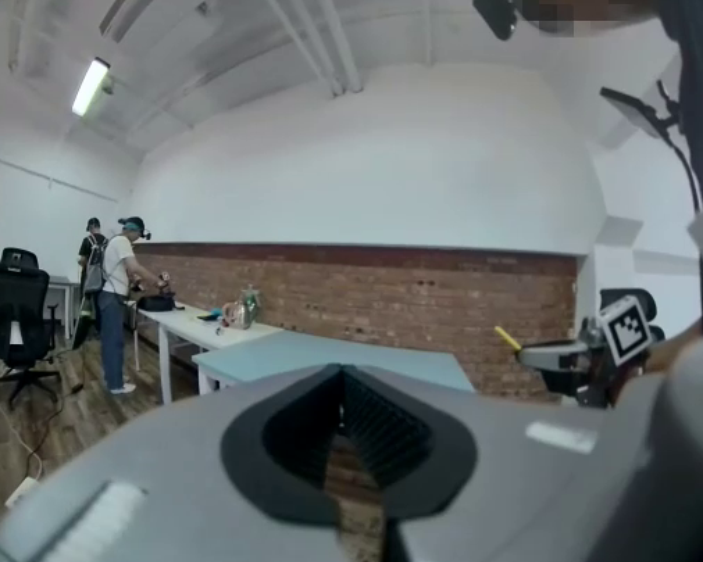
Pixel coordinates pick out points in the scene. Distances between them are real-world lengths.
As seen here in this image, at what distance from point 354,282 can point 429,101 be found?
1443mm

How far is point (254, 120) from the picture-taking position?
1.59 meters

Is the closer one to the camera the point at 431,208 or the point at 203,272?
the point at 431,208

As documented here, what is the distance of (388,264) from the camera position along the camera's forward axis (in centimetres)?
137.1

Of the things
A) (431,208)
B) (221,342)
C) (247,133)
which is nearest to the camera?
(221,342)

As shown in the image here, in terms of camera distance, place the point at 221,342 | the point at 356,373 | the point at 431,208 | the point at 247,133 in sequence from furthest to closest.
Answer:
1. the point at 247,133
2. the point at 431,208
3. the point at 221,342
4. the point at 356,373

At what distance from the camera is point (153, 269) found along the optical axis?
2047 millimetres

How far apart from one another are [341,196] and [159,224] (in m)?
2.27

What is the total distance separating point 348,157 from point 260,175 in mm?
744

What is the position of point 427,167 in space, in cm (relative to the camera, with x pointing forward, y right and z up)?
(119.7, 48.8, 71.7)

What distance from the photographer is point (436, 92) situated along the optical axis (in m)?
1.19

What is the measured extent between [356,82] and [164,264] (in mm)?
2755

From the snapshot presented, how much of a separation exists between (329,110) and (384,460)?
6.452ft

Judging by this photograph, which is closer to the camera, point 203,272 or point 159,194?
point 203,272

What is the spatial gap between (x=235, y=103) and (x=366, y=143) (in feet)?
5.67

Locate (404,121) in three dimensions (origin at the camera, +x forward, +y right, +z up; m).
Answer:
(1.240, 0.392, 1.120)

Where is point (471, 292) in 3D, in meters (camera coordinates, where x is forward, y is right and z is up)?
(1.237, 0.754, -0.076)

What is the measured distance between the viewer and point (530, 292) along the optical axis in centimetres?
114.3

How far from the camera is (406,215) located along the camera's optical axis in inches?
48.05

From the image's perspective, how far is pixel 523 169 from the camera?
1040mm

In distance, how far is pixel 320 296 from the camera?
1.47 metres

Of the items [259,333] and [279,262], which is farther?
[279,262]

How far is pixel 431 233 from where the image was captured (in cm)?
118.2
